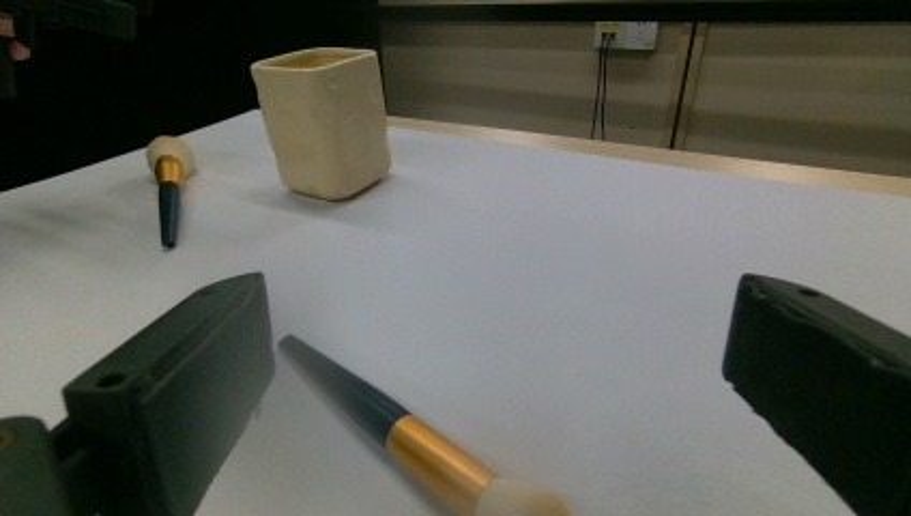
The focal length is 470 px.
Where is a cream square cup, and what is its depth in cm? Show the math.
Pixel: (323, 119)
Opposite edges: (267, 132), (386, 115)
Size in pixels = sqrt((386 - 267)^2 + (132 - 115)^2) = 120 px
Physical size ≈ 9.8 cm
Distance = focal length * physical size / size in pixels = 470 * 9.8 / 120 = 38.4 cm
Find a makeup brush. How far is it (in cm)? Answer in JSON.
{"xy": [166, 183], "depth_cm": 40.5}
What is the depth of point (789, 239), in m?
0.300
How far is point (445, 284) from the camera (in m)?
0.285
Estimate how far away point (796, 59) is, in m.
1.172
